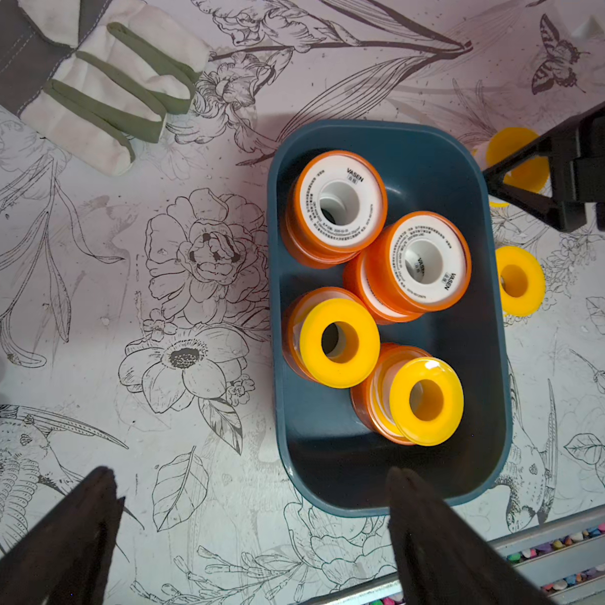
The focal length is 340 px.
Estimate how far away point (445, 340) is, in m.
0.286
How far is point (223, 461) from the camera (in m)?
0.267
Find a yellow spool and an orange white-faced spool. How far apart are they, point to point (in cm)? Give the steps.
Yellow spool: pixel (519, 268), depth ≈ 29.9 cm
Orange white-faced spool: pixel (337, 203), depth ≈ 27.8 cm
Difference in the image plane ≈ 17.2 cm
Depth difference = 29.9 - 27.8 = 2.1 cm
Straight-line distance = sqrt(difference in the image plane^2 + depth difference^2) = sqrt(17.2^2 + 2.1^2) = 17.3 cm
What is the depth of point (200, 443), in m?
0.266
